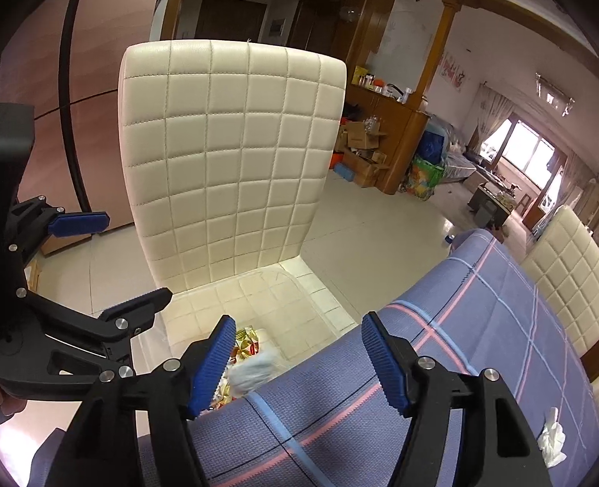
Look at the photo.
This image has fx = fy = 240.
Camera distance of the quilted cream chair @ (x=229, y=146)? 351 millimetres
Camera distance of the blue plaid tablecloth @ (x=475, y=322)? 216 millimetres
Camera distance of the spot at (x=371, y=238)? 1608 millimetres
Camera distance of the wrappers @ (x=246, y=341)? 352 millimetres
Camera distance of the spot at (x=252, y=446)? 104 millimetres
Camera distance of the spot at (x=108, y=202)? 1001 millimetres
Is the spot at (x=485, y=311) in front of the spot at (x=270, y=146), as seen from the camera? Yes
